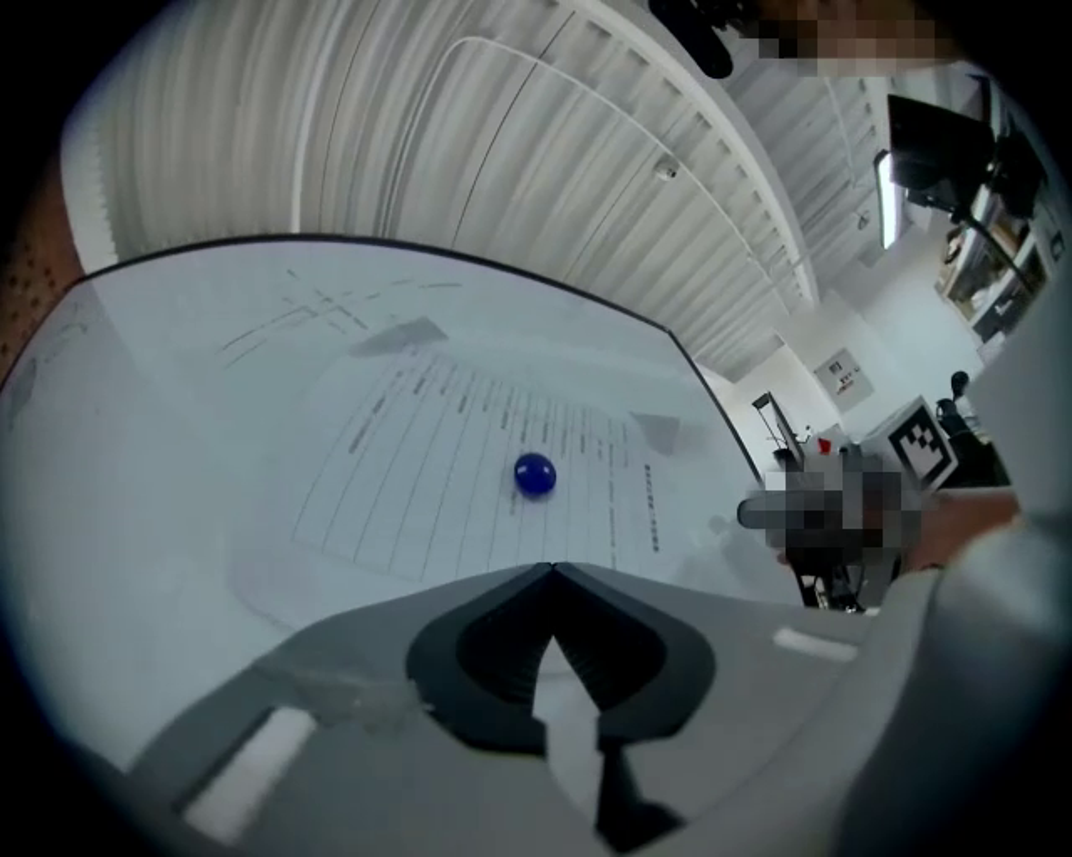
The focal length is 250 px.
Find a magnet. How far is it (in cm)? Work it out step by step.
Location: (533, 477)
Edge pixels: (536, 452), (536, 499)
Size in the image = 499 - 452 = 47 px
Physical size ≈ 3.1 cm
Distance = focal length × physical size / size in the image = 250 × 3.1 / 47 = 16.5 cm
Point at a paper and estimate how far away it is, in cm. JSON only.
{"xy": [451, 487], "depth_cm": 13.9}
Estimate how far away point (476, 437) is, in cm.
16.4
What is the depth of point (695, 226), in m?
1.31
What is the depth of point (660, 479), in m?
0.22
